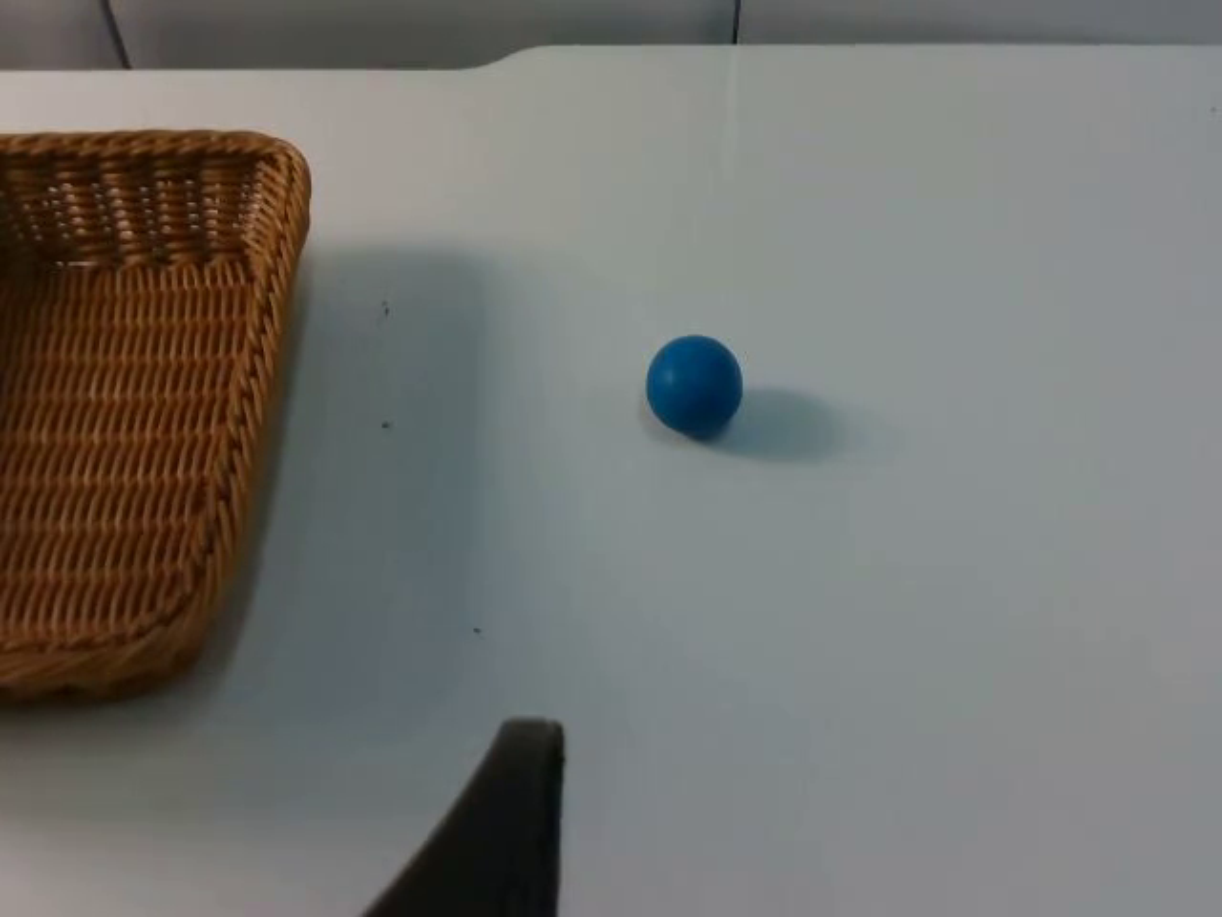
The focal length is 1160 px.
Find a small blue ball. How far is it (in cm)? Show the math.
Position in the image: (692, 383)
Edge pixels: (649, 362), (738, 407)
Apparent size = √((738 − 649)² + (407 − 362)²) = 100 px
Real size ≈ 4.3 cm
Distance from the camera = focal length × real size ÷ apparent size = 1160 × 4.3 ÷ 100 = 49.9 cm
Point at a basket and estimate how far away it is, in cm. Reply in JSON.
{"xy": [258, 325], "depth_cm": 48.8}
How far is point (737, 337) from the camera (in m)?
0.56
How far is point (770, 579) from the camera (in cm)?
47.1
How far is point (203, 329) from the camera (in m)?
0.55
